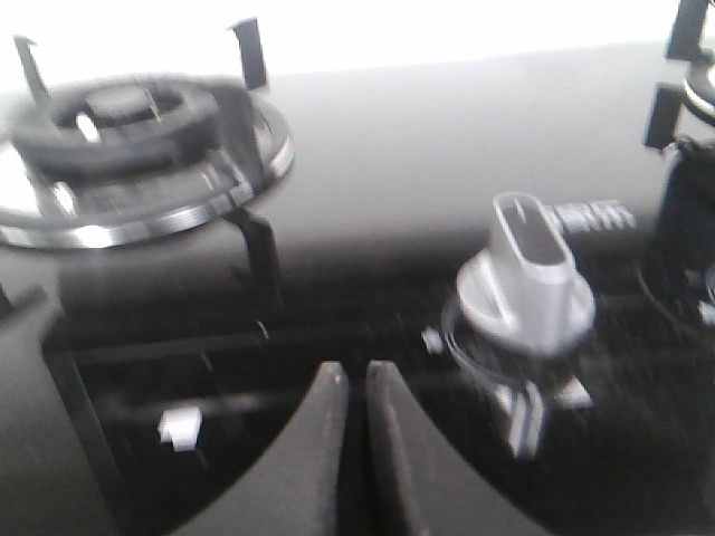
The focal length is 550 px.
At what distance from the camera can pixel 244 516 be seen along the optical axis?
6.2 cm

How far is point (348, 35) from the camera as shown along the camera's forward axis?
579 millimetres

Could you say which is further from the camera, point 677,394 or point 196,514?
point 677,394

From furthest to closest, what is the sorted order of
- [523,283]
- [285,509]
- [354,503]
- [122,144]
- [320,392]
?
[122,144], [523,283], [354,503], [320,392], [285,509]

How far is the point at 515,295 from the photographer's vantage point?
172 mm

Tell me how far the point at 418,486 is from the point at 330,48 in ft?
1.850

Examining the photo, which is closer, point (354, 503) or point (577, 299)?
point (354, 503)

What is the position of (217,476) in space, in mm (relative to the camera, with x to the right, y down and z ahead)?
(-40, 65, 157)

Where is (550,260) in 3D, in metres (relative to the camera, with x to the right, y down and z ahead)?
(0.057, 0.004, 0.164)

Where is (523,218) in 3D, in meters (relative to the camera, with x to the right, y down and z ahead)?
(0.055, -0.009, 0.183)

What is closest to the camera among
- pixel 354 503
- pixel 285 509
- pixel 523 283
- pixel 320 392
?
pixel 285 509

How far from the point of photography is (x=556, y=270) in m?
0.161

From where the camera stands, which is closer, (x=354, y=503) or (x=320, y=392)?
(x=320, y=392)

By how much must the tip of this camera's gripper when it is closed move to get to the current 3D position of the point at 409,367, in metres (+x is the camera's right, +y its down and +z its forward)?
(0.018, 0.008, 0.069)

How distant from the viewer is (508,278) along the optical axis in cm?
17.5

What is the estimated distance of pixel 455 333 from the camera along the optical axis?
197mm

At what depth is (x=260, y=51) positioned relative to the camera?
41.9 cm

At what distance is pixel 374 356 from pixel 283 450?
11.5cm

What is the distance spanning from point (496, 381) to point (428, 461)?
0.108m

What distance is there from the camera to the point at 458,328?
199mm

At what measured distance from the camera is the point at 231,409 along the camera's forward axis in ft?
0.579

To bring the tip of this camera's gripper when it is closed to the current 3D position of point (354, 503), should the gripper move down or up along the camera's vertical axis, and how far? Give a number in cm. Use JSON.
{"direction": "down", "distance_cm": 3.3}

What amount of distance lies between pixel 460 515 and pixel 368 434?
0.125 ft

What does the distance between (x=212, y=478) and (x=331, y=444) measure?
93 mm

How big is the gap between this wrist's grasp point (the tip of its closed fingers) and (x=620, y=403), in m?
0.096

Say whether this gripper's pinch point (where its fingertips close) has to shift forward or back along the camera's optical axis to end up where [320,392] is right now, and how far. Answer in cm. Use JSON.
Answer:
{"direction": "back", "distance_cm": 2.1}

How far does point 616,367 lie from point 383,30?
0.481 metres
